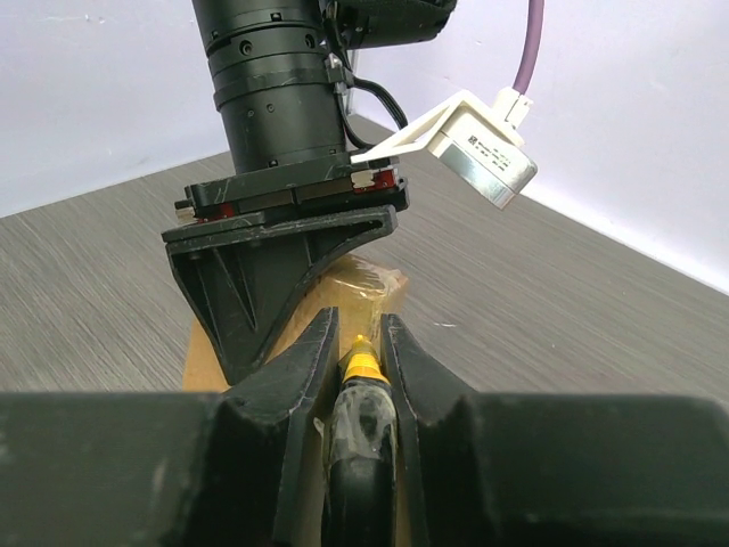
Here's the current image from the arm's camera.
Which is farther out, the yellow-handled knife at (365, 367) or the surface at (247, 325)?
The surface at (247, 325) is further away.

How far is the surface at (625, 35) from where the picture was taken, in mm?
About 551 mm from the camera.

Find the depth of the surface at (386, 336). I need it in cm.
It's 11.8 cm away.

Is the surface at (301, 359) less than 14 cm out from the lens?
Yes

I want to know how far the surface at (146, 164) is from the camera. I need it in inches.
25.5 in or so.

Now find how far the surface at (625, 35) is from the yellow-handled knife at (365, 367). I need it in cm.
Somewhere around 63.8 cm.

